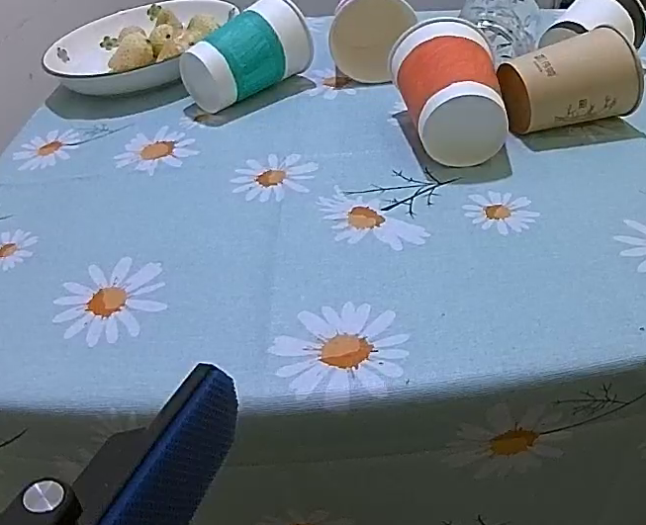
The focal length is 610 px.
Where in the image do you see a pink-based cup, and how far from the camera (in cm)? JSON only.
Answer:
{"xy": [368, 32], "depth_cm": 45.7}

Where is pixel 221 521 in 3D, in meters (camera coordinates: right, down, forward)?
(-0.058, 0.131, 0.293)

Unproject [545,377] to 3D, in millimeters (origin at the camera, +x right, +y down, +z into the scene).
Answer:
(91, 49, 240)

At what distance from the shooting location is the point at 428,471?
0.27 m

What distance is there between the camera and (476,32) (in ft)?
1.30

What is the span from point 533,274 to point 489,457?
92mm

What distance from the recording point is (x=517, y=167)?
363 millimetres

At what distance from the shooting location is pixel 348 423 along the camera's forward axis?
249 mm

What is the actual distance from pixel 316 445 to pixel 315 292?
7.6 cm

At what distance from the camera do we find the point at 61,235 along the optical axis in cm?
35.9

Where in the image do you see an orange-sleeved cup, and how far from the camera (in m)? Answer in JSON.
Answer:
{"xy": [449, 89], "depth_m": 0.341}

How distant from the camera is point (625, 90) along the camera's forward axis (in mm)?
364

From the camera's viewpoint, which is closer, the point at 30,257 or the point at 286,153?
the point at 30,257

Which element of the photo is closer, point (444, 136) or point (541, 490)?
point (541, 490)

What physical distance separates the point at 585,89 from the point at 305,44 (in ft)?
0.73

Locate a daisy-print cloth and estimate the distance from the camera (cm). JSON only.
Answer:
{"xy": [383, 252], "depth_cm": 31.5}

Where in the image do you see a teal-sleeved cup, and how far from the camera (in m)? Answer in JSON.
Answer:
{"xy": [246, 51], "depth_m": 0.441}

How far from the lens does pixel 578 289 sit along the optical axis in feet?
0.90

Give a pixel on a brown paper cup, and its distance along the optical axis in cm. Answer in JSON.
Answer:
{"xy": [573, 81], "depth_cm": 35.9}

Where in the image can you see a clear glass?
(502, 12)

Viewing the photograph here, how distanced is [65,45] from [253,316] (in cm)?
43.8

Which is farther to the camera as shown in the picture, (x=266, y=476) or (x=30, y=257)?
(x=30, y=257)

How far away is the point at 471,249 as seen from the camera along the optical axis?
30.9cm
